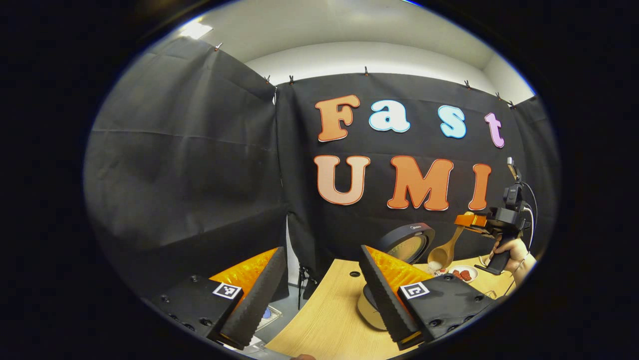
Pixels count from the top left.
Operator: Range to the spot at (319, 63)? Tell me briefly.
Robot: Maybe 910 mm.
Operator: I'm wondering how far the spot at (439, 164) is from the spot at (342, 199). Answer in a sentence.
Robot: It's about 605 mm.
Operator: Could you estimate how far the spot at (416, 161) is from the camera? Tell me briefly.
Robot: 735 mm from the camera.
Operator: how far the spot at (278, 150) from the spot at (319, 63)
Tell me briefly.
Robot: Around 853 mm.
Operator: Depth of the spot at (390, 80) from the viewer? Tell me briefly.
Robot: Estimated at 754 mm.
